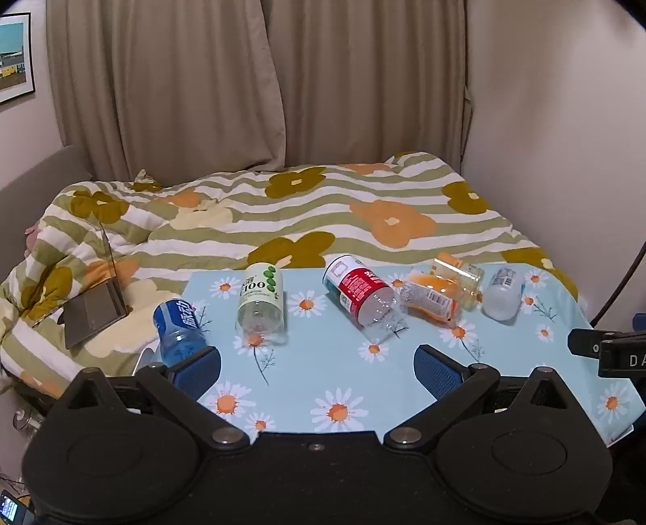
The distance between the lens and the flowered striped quilt located at <303, 210> is 102cm.
A straight line from the spot at pixel <238, 291> to the open laptop located at <96, 306> would be 57cm long.
From the lens, the white cup located at <503, 291> is about 37cm away.
The depth at the orange-label cup located at <430, 297> is 39cm.
The distance between the lens and the spot at pixel <351, 276> is 40cm.
